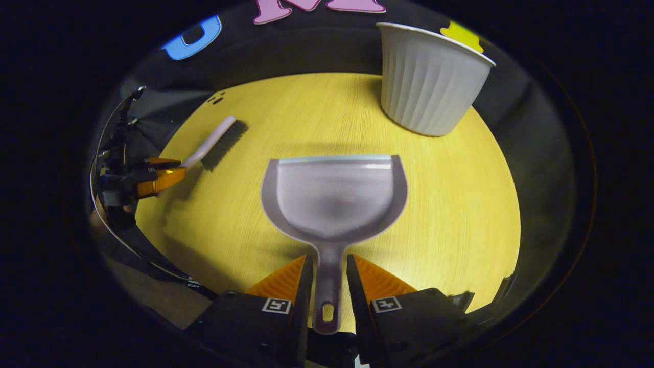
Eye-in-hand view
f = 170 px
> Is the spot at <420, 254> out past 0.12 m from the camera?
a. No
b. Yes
b
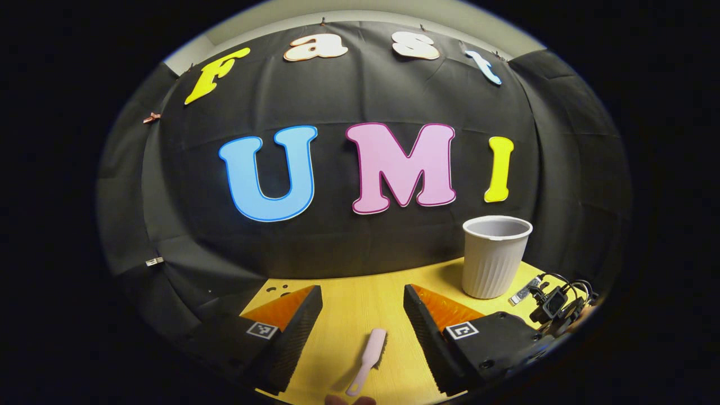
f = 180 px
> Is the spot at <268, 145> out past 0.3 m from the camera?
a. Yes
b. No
a
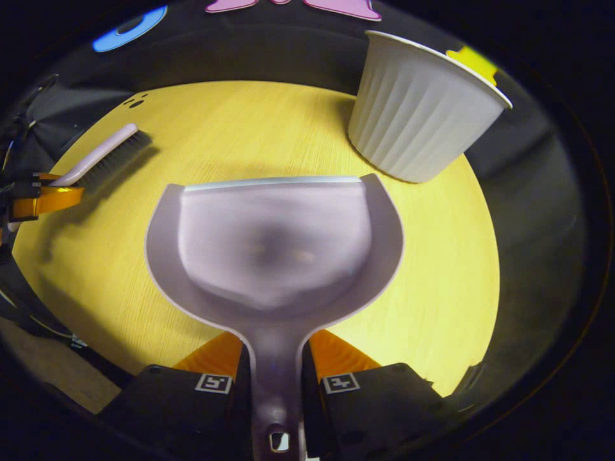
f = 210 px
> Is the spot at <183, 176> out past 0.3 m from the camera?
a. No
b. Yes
a
